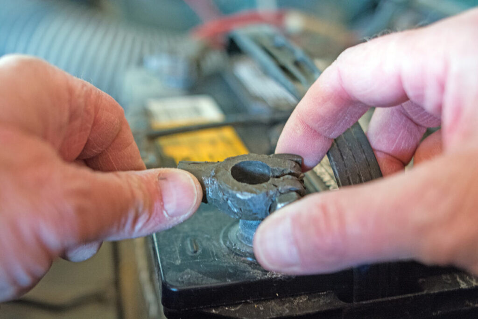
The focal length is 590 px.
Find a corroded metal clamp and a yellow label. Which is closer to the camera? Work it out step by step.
Corroded metal clamp: at (248, 182), depth ≈ 24.6 cm
Yellow label: at (203, 144), depth ≈ 35.7 cm
Comparison: 24.6 < 35.7
Closer to the camera: corroded metal clamp
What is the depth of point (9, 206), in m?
0.183
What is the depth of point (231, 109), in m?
0.429
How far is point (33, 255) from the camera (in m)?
0.192
